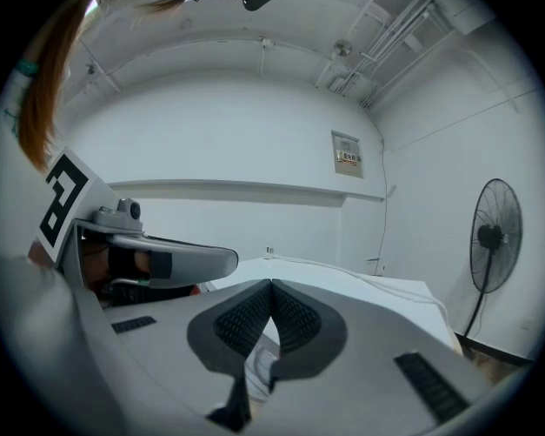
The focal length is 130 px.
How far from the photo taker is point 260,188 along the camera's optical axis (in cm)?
125.5

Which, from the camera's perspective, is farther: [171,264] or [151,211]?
[151,211]

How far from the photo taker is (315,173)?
1214mm

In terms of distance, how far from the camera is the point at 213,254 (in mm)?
105

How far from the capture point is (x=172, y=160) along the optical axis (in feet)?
3.21

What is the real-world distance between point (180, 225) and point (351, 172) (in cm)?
189.3

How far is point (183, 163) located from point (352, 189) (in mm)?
1710

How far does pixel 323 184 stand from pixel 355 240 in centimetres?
73.7

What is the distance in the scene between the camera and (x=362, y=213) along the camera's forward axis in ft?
4.41

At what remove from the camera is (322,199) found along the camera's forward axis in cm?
137.1

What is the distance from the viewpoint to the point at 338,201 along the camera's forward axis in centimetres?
140.7

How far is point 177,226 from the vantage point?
1.10 m

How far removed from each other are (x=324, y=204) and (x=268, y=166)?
2.398 feet

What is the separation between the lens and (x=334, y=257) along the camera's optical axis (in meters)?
1.38

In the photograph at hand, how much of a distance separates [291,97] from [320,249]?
1794mm

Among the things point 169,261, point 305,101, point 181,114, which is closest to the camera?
point 169,261

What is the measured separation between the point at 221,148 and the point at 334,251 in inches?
62.27

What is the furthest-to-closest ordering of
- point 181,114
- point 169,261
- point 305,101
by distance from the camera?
point 305,101 → point 181,114 → point 169,261

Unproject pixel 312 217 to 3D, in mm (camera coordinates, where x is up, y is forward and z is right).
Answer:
(9, 1344, 421)

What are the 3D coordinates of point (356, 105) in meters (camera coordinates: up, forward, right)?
(1.672, 1.380, 1.258)

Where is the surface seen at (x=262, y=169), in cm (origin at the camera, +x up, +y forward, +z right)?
(43.6, 112.7, -8.6)

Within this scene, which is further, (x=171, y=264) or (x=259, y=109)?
(x=259, y=109)

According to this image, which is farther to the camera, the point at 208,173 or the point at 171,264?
the point at 208,173
